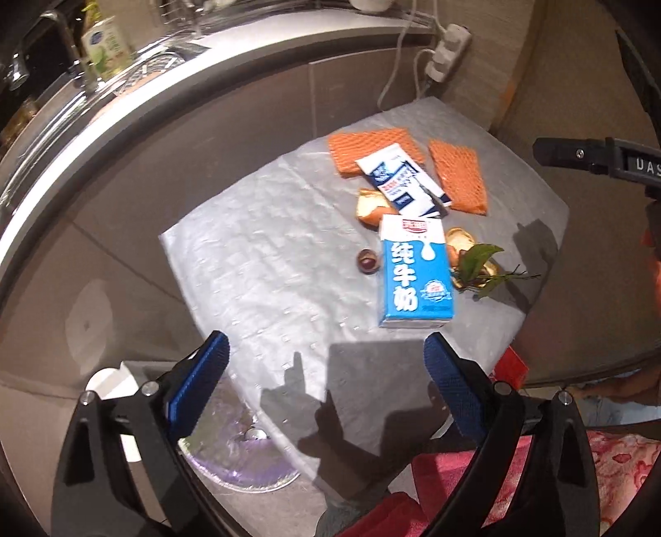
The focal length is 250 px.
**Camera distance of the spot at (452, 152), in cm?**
32.7 cm

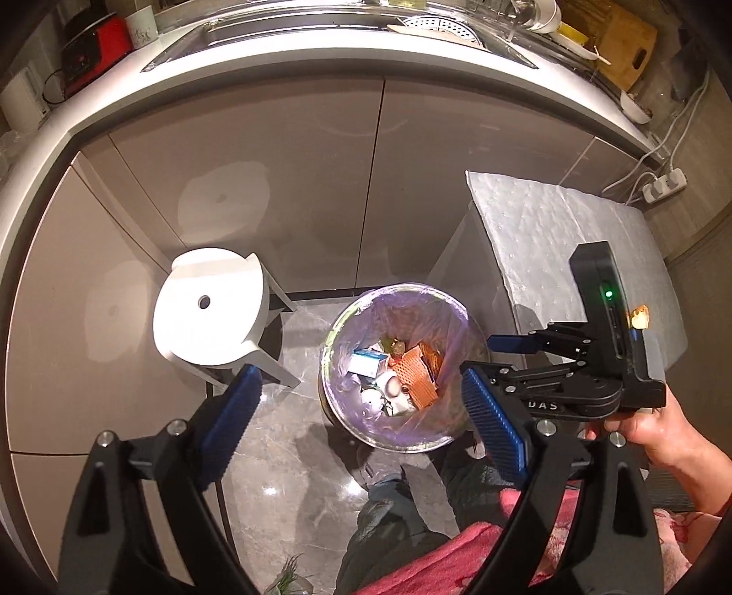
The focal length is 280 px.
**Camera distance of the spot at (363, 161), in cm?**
45.1 cm

